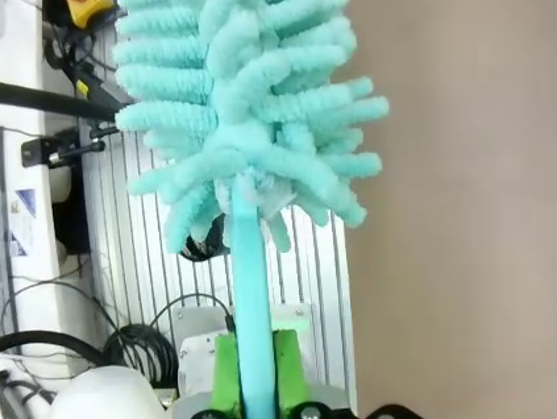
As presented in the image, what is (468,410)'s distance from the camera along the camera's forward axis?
504 millimetres

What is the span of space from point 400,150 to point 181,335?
0.407m

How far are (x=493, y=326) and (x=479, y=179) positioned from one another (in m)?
0.162

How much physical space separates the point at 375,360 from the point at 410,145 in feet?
0.860

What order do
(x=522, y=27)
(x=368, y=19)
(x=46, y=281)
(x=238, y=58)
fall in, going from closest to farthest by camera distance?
(x=238, y=58) → (x=522, y=27) → (x=368, y=19) → (x=46, y=281)

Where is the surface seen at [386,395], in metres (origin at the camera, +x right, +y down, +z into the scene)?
(0.138, 0.231, 0.560)

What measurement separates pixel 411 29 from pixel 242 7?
0.470 meters

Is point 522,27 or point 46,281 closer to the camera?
point 522,27

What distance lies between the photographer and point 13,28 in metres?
0.768

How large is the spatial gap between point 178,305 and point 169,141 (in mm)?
595

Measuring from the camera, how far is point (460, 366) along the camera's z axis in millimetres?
511

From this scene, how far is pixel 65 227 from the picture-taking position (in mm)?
788

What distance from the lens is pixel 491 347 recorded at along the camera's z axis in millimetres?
493

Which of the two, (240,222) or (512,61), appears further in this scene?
(512,61)

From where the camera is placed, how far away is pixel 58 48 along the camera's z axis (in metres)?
0.775

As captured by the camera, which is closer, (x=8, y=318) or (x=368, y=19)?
(x=368, y=19)

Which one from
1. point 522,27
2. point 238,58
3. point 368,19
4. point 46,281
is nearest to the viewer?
point 238,58

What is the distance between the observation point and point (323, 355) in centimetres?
58.4

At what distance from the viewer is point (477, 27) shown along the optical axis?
489mm

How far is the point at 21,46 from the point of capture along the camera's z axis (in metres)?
0.761

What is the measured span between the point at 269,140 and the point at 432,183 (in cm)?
44.3

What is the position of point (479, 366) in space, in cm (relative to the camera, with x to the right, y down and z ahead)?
(23.4, 17.7, 49.9)

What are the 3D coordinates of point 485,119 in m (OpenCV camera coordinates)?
(0.229, -0.100, 0.492)
